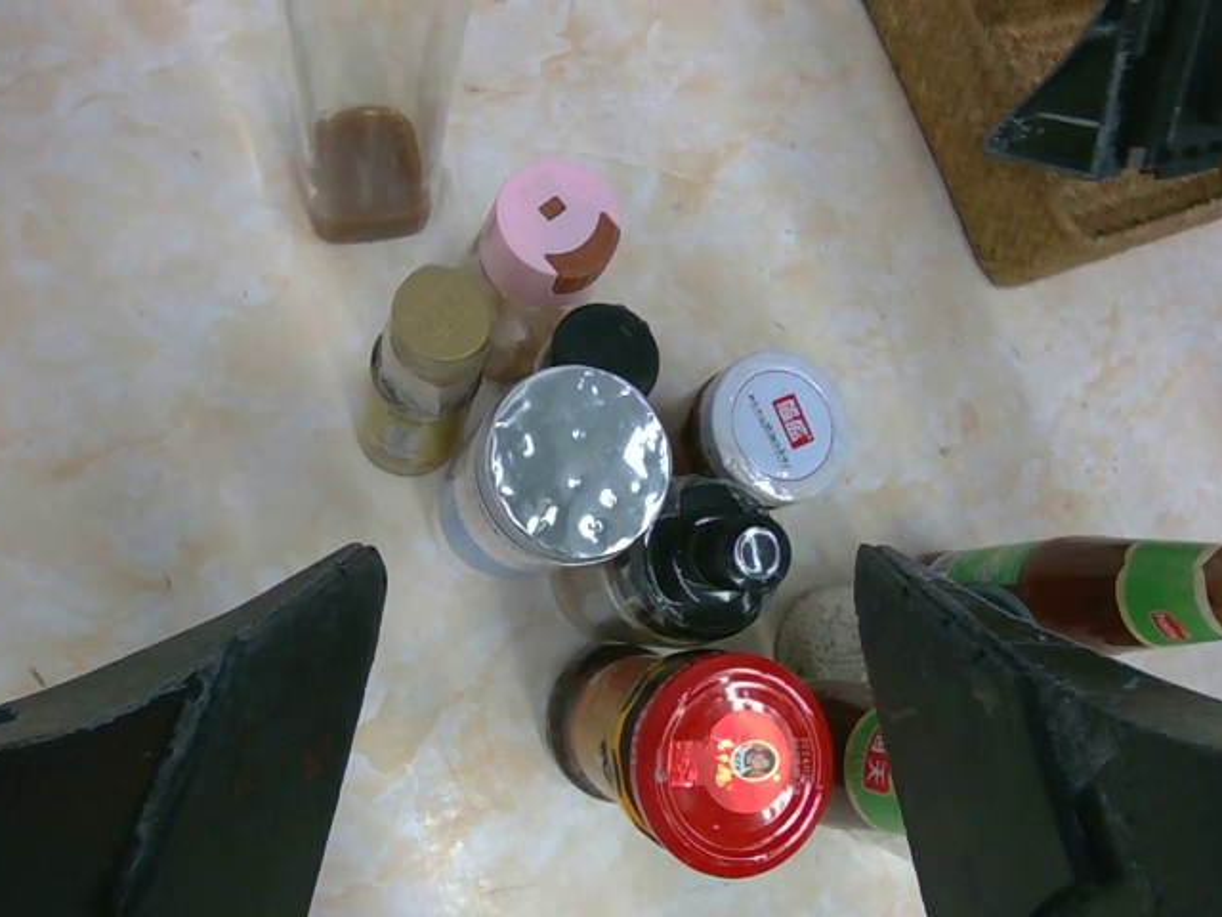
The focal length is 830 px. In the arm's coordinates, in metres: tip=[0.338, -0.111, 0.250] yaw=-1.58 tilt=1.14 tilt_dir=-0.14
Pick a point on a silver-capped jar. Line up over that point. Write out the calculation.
Silver-capped jar: at (575, 465)
Going straight down, the gripper lands at: (466, 629)
Gap right in the image ≈ 0.012 m
Gap up in the image ≈ 0.039 m
Image right, in the arm's axes = (cos(yaw), sin(yaw)) = (cos(-1.58), sin(-1.58)) = (-0.009, -1.000)
Image up, in the arm's axes = (-sin(yaw), cos(yaw)) = (1.000, -0.009)
Move = gap right · image right + gap up · image up = 0.012 · (-0.009, -1.000) + 0.039 · (1.000, -0.009) = (0.039, -0.012) m
Goal = tip + move = (0.338, -0.111) + (0.039, -0.012) = (0.377, -0.123) m
Length of the move = √(0.039² + (-0.012)²) = 0.041 m
Lined up to begin with (within 0.02 m)? 0.041 ≥ 0.02, so no
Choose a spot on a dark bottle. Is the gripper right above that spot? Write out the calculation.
Dark bottle: at (705, 564)
Going straight down, the gripper lands at: (466, 629)
Gap right in the image ≈ 0.063 m
Gap up in the image ≈ 0.017 m
Image right, in the arm's axes = (cos(yaw), sin(yaw)) = (cos(-1.58), sin(-1.58)) = (-0.009, -1.000)
Image up, in the arm's axes = (-sin(yaw), cos(yaw)) = (1.000, -0.009)
Move = gap right · image right + gap up · image up = 0.063 · (-0.009, -1.000) + 0.017 · (1.000, -0.009) = (0.016, -0.063) m
Goal = tip + move = (0.338, -0.111) + (0.016, -0.063) = (0.354, -0.174) m
Length of the move = √(0.016² + (-0.063)²) = 0.065 m
Lined up (within 0.02 m)? 0.065 ≥ 0.02, so no
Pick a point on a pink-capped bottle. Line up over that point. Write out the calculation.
Pink-capped bottle: at (550, 234)
Going straight down, the gripper lands at: (466, 629)
Gap right in the image ≈ 0.011 m
Gap up in the image ≈ 0.133 m
Image right, in the arm's axes = (cos(yaw), sin(yaw)) = (cos(-1.58), sin(-1.58)) = (-0.009, -1.000)
Image up, in the arm's axes = (-sin(yaw), cos(yaw)) = (1.000, -0.009)
Move = gap right · image right + gap up · image up = 0.011 · (-0.009, -1.000) + 0.133 · (1.000, -0.009) = (0.133, -0.012) m
Goal = tip + move = (0.338, -0.111) + (0.133, -0.012) = (0.471, -0.123) m
Length of the move = √(0.133² + (-0.012)²) = 0.134 m
Lined up to begin with (within 0.02 m)? 0.134 ≥ 0.02, so no
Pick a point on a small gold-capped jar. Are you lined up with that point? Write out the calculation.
Small gold-capped jar: at (432, 344)
Going straight down, the gripper lands at: (466, 629)
Gap right in the image ≈ -0.031 m
Gap up in the image ≈ 0.069 m
Image right, in the arm's axes = (cos(yaw), sin(yaw)) = (cos(-1.58), sin(-1.58)) = (-0.009, -1.000)
Image up, in the arm's axes = (-sin(yaw), cos(yaw)) = (1.000, -0.009)
Move = gap right · image right + gap up · image up = -0.031 · (-0.009, -1.000) + 0.069 · (1.000, -0.009) = (0.069, 0.030) m
Goal = tip + move = (0.338, -0.111) + (0.069, 0.030) = (0.407, -0.081) m
Length of the move = √(0.069² + 0.030²) = 0.075 m
Lined up (within 0.02 m)? 0.075 ≥ 0.02, so no
